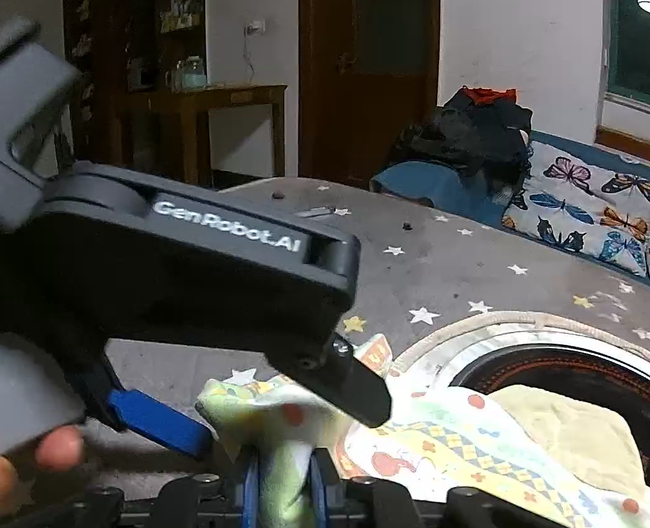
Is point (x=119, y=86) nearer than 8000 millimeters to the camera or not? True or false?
True
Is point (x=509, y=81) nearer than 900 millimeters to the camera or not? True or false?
False
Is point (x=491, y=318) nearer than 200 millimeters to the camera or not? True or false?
False
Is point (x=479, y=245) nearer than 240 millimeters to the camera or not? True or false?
False
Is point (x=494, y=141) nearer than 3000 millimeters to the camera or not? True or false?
True
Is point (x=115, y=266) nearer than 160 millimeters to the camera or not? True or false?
True
